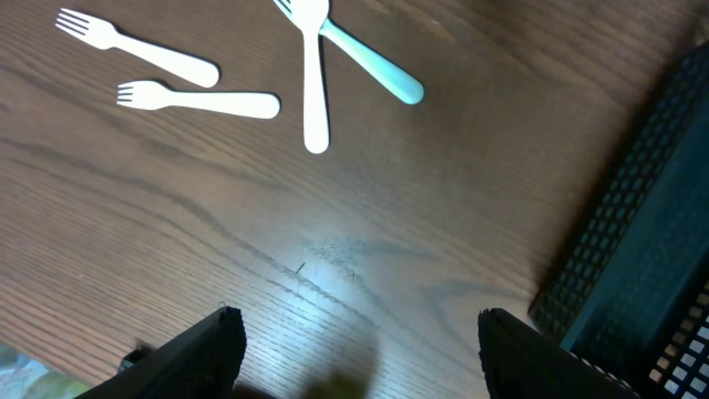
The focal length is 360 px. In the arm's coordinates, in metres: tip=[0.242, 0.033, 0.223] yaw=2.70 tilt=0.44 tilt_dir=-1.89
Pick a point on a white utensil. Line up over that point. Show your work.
White utensil: pixel (92, 29)
Going straight down, the gripper lands at: (370, 232)
Gap right in the image: about -0.267 m
Gap up in the image: about 0.191 m
Image right, in the arm's axes = (cos(yaw), sin(yaw)) = (cos(2.70), sin(2.70)) = (-0.904, 0.427)
Image up, in the arm's axes = (-sin(yaw), cos(yaw)) = (-0.427, -0.904)
Move = gap right * image right + gap up * image up = -0.267 * (-0.904, 0.427) + 0.191 * (-0.427, -0.904) = (0.160, -0.287) m
New position = tip + move = (0.242, 0.033) + (0.160, -0.287) = (0.402, -0.254) m
Distance to move = sqrt(0.160^2 + (-0.287)^2) = 0.329 m
Lined up to begin with (within 0.02 m)? 0.329 >= 0.02, so no
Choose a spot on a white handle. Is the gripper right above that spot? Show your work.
White handle: pixel (392, 77)
Going straight down, the gripper lands at: (370, 232)
Gap right in the image: about 0.019 m
Gap up in the image: about 0.140 m
Image right, in the arm's axes = (cos(yaw), sin(yaw)) = (cos(2.70), sin(2.70)) = (-0.904, 0.427)
Image up, in the arm's axes = (-sin(yaw), cos(yaw)) = (-0.427, -0.904)
Move = gap right * image right + gap up * image up = 0.019 * (-0.904, 0.427) + 0.140 * (-0.427, -0.904) = (-0.077, -0.118) m
New position = tip + move = (0.242, 0.033) + (-0.077, -0.118) = (0.165, -0.085) m
Distance to move = sqrt((-0.077)^2 + (-0.118)^2) = 0.141 m
Lined up (within 0.02 m)? 0.141 >= 0.02, so no
